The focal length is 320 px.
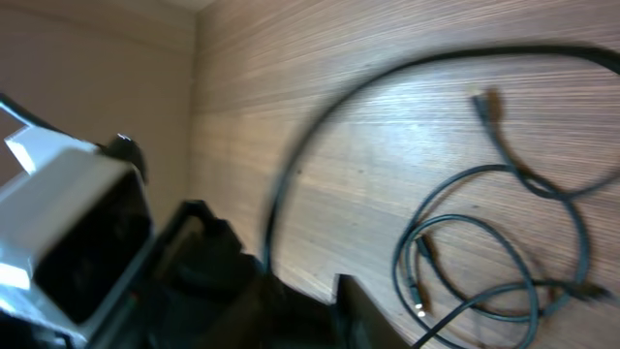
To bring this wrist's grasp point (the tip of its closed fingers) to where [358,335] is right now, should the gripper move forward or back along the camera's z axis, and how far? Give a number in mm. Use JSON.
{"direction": "back", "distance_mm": 30}

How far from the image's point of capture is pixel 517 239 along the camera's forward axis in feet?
0.892

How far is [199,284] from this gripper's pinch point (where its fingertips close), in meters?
0.057

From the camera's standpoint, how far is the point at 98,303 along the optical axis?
114 mm

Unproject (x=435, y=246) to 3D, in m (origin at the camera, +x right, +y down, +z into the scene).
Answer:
(0.136, 0.077, 0.331)

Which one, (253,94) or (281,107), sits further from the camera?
(253,94)

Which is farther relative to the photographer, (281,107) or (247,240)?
(247,240)

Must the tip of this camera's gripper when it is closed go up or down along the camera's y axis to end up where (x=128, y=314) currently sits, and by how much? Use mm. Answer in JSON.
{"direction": "down", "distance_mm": 19}

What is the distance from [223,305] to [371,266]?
0.981 feet

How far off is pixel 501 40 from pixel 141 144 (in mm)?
821

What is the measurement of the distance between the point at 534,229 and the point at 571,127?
3.41 inches

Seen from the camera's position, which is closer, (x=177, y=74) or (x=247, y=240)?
(x=247, y=240)

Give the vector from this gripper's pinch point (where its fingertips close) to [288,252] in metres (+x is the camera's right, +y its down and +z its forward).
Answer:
(-0.031, 0.098, 0.437)

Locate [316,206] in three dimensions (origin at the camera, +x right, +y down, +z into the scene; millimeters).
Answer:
(14, 48, 476)

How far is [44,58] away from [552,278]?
95.6 cm

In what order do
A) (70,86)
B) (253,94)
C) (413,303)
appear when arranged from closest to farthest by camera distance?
(413,303) → (253,94) → (70,86)

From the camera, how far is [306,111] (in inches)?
19.52

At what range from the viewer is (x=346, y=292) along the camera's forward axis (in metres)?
0.081

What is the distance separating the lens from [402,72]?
36.2 centimetres

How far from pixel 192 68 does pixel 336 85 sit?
0.586 m

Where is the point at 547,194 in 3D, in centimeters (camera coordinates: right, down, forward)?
(19.8, 1.7, 25.5)

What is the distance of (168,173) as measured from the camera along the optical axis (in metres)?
0.880

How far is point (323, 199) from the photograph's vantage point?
0.465m

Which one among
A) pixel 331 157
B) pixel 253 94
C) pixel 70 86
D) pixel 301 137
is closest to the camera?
pixel 331 157

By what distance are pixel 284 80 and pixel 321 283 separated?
0.337 m

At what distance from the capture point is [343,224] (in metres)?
0.433

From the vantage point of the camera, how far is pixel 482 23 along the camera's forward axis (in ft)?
0.964
